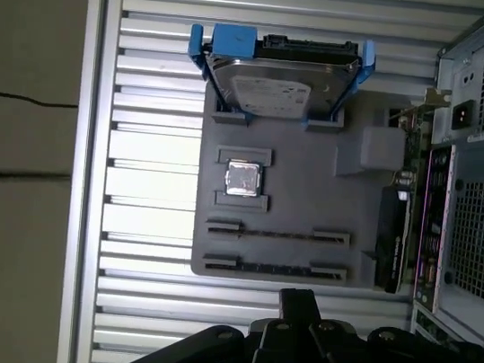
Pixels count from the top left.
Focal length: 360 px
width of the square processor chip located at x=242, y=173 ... 3.6 cm
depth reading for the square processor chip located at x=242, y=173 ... 35.8 cm
